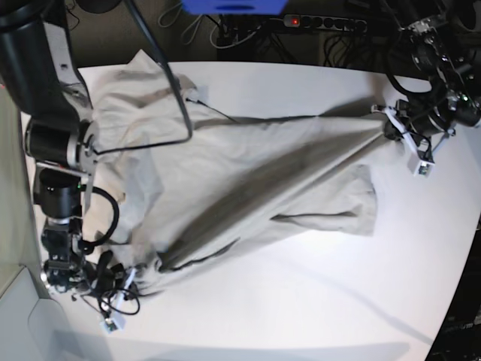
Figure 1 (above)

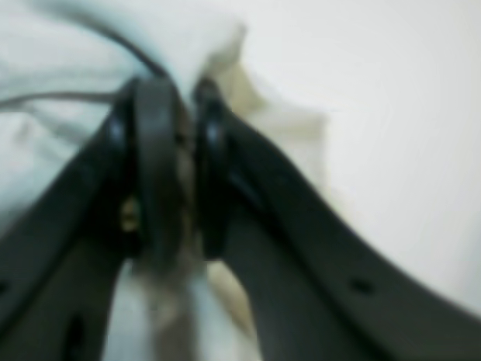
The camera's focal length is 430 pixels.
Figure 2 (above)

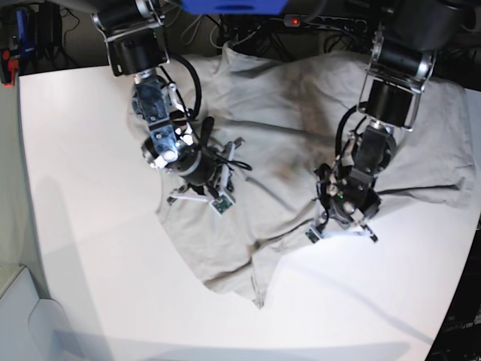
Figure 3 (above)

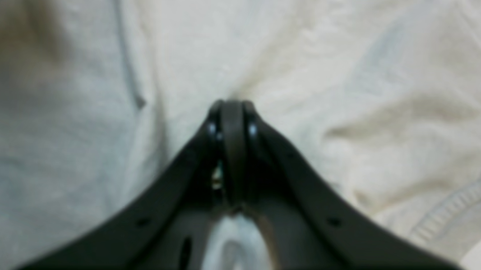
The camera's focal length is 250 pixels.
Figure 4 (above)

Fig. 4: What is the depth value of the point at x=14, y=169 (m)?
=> Approximately 0.122 m.
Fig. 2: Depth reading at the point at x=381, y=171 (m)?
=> Around 0.230 m.
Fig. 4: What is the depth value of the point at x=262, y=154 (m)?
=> 0.090 m from the camera.
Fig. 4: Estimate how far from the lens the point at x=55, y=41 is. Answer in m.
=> Roughly 0.127 m from the viewpoint.
